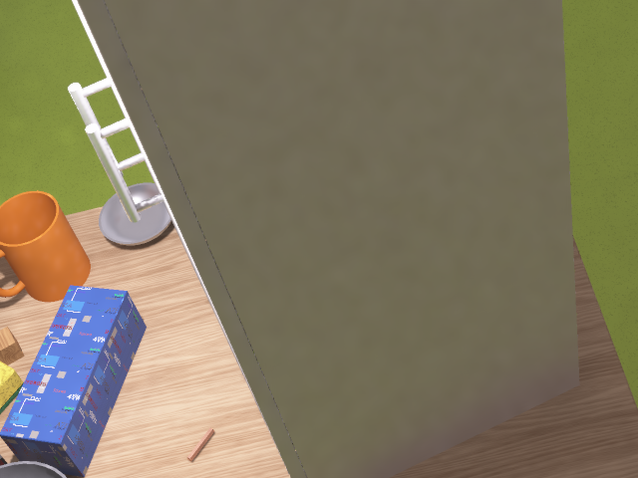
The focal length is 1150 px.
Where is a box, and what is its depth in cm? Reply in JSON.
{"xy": [75, 379], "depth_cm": 122.4}
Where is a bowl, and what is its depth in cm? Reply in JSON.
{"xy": [134, 232], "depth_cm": 144.1}
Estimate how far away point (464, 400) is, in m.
1.116
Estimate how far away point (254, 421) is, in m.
1.233
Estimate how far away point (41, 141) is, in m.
2.541
